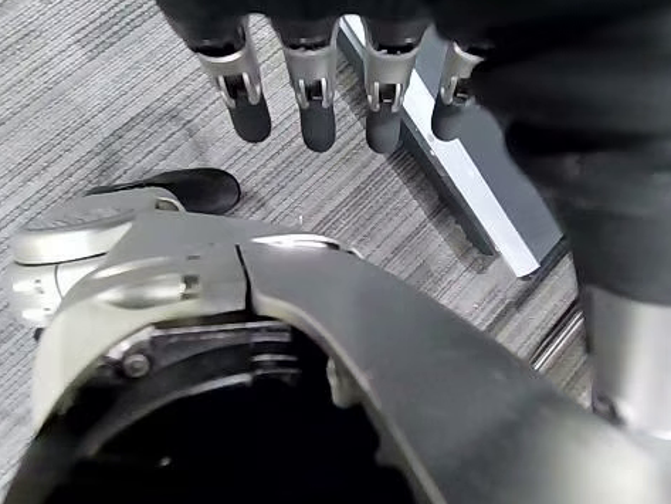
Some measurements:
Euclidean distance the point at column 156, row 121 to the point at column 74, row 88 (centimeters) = 8.9
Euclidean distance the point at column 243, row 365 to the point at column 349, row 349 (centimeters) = 2.6
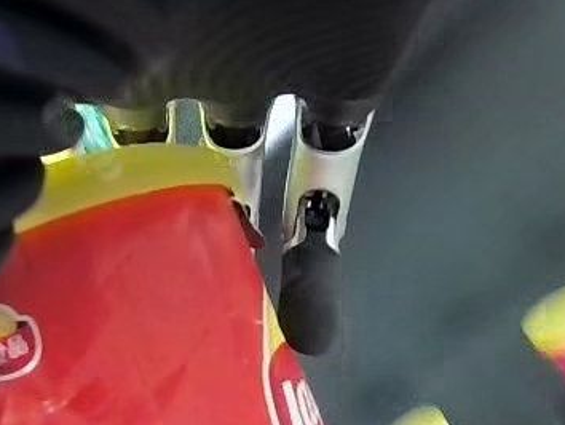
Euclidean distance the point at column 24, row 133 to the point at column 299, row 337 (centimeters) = 8.4
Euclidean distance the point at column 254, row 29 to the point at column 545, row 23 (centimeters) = 62.1
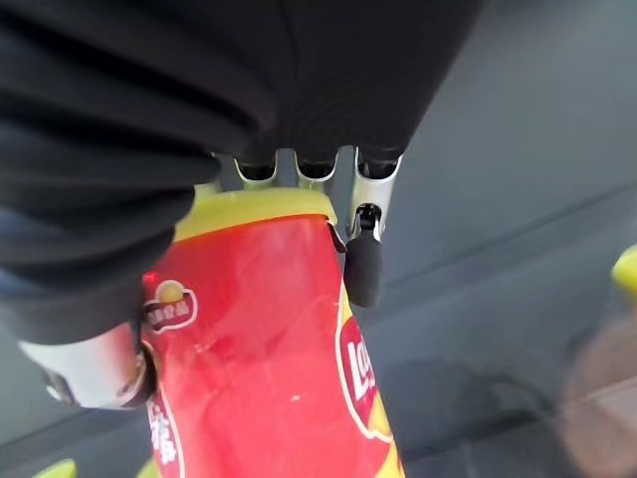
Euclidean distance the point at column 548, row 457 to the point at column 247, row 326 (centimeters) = 34.2
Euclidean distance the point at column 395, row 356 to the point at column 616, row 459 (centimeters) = 19.4
